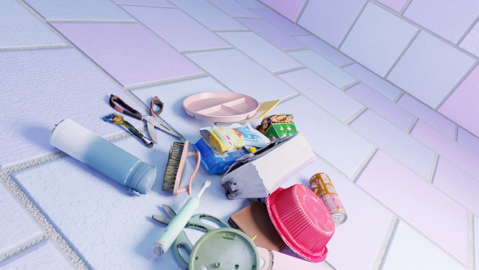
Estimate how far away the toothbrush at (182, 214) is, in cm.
67.4
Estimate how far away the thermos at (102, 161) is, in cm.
69.5
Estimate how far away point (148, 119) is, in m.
0.900
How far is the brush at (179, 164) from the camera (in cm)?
76.2
